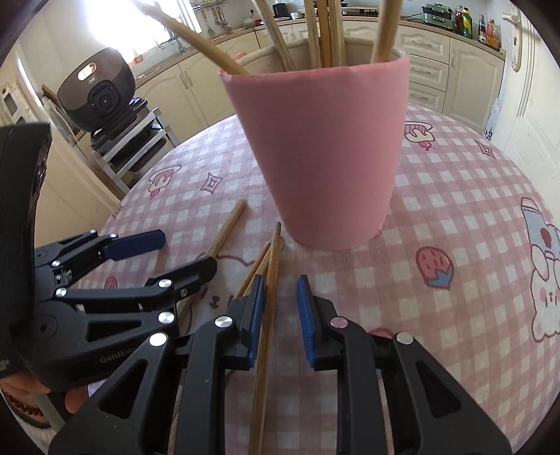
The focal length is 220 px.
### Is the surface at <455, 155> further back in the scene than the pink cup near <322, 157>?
Yes

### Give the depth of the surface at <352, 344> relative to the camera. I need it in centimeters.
6.4 centimeters

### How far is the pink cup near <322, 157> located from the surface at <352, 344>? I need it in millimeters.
67 millimeters

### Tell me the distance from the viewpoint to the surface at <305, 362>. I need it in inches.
4.0 inches

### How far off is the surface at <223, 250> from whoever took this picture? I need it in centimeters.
15.5 centimeters

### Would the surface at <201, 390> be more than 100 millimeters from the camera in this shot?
No

